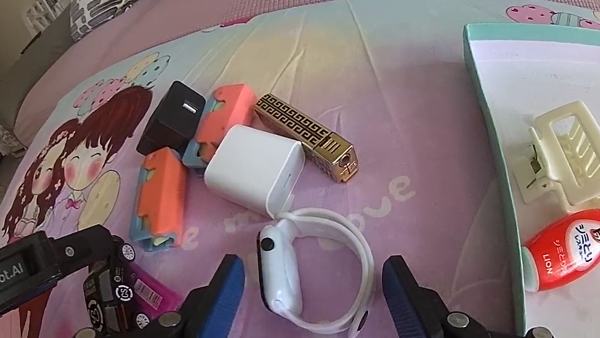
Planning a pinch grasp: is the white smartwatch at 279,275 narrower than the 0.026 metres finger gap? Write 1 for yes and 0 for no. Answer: 0
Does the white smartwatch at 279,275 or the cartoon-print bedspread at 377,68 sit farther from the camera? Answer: cartoon-print bedspread
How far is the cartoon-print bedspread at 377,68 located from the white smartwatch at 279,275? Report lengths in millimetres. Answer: 158
